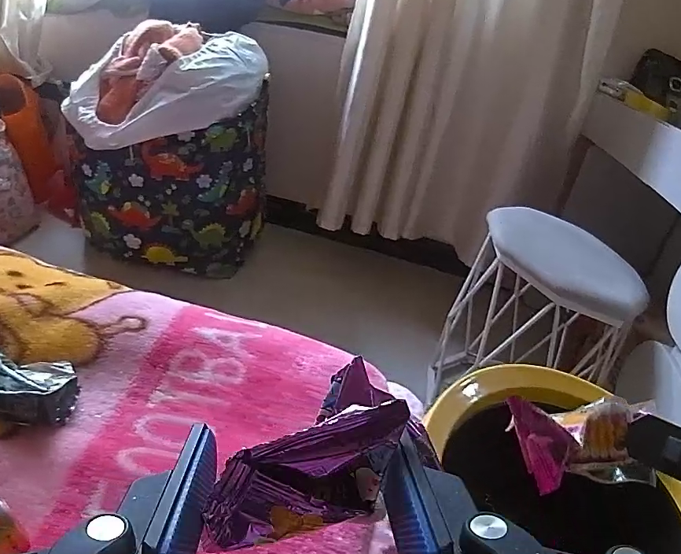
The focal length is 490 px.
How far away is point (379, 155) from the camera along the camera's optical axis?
1269mm

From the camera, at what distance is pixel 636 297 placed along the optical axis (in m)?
0.752

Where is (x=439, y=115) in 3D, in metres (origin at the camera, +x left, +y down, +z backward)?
(-0.268, -0.433, -1.231)

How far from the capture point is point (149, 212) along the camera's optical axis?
110.1 cm

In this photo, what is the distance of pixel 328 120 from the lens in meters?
1.338

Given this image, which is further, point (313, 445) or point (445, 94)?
point (445, 94)

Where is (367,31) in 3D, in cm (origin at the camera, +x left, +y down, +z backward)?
(-7.9, -60.9, -109.2)

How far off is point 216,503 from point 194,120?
3.320 feet

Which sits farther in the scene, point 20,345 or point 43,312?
point 43,312

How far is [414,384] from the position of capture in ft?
3.617

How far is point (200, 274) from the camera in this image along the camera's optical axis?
1231 mm

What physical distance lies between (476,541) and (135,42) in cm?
120.8

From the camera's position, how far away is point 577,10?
1.016 meters

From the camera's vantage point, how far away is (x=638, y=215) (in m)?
1.310

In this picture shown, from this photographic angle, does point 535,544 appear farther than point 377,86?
No

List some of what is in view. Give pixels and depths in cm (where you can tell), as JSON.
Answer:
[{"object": "green-silver crumpled wrapper", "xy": [16, 389], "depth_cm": 23.1}, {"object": "crumpled purple snack wrapper", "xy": [314, 478], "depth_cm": 10.4}, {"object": "dinosaur-print laundry bag", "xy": [180, 175], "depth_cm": 104.6}, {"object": "white wire stool", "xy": [559, 286]}]

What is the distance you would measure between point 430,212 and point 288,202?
43.6cm

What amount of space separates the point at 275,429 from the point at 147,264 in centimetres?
106.9
